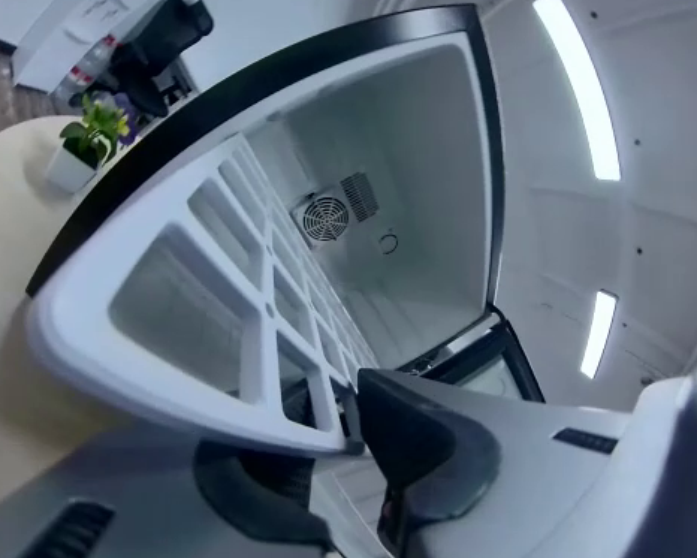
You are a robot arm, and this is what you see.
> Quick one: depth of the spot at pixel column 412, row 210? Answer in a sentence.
From the lens, the spot at pixel column 412, row 210 is about 38.8 centimetres away.
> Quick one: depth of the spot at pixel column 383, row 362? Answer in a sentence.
From the lens, the spot at pixel column 383, row 362 is about 36.0 centimetres away.
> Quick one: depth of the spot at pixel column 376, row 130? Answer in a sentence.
From the lens, the spot at pixel column 376, row 130 is about 31.3 centimetres away.
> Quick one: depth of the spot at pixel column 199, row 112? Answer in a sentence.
From the lens, the spot at pixel column 199, row 112 is about 9.2 centimetres away.
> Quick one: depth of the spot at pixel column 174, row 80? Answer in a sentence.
From the lens, the spot at pixel column 174, row 80 is about 117.4 centimetres away.
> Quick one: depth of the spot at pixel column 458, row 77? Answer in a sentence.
From the lens, the spot at pixel column 458, row 77 is about 13.3 centimetres away.
